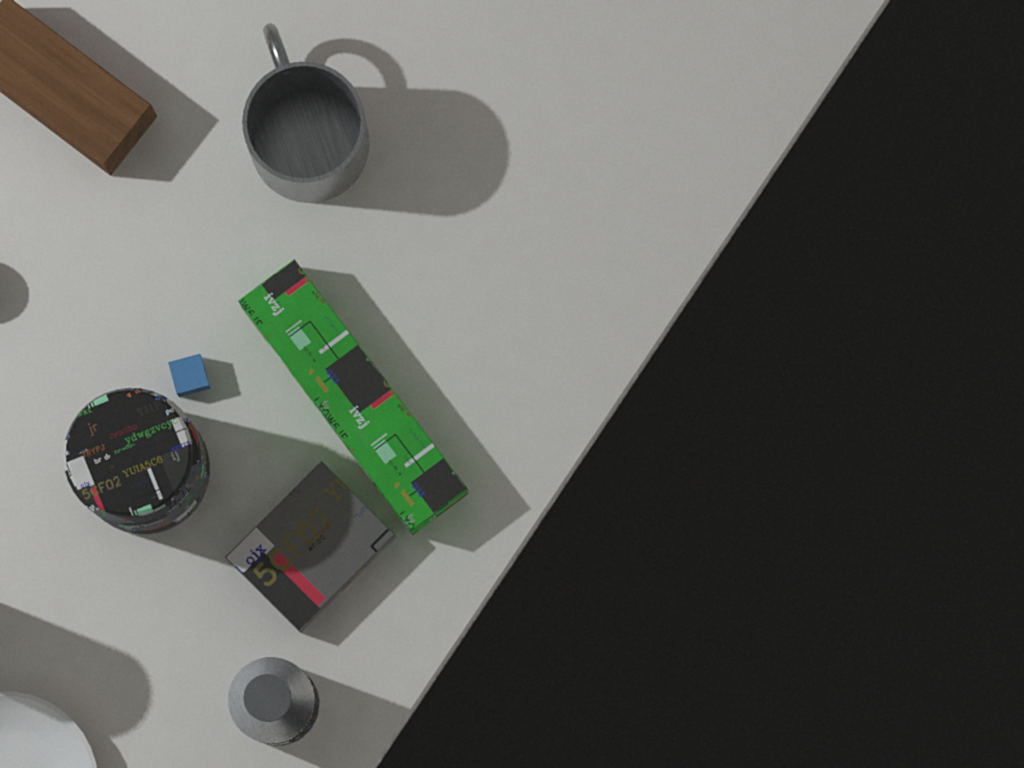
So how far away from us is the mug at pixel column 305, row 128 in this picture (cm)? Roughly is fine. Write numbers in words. two hundred eighty-two centimetres
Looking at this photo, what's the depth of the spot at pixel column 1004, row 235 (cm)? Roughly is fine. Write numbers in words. three hundred sixty-eight centimetres
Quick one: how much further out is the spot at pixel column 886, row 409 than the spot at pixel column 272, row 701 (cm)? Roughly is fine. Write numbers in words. one hundred two centimetres
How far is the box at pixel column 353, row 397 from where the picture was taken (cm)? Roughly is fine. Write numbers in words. two hundred seventy-six centimetres
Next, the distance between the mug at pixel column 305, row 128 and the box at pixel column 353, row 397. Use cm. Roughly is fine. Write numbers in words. nineteen centimetres
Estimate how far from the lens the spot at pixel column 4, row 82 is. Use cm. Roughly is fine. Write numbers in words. two hundred seventy-eight centimetres
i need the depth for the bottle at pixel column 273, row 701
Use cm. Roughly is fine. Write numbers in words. two hundred sixty-five centimetres
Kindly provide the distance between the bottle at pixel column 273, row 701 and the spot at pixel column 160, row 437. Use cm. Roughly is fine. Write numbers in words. eighteen centimetres
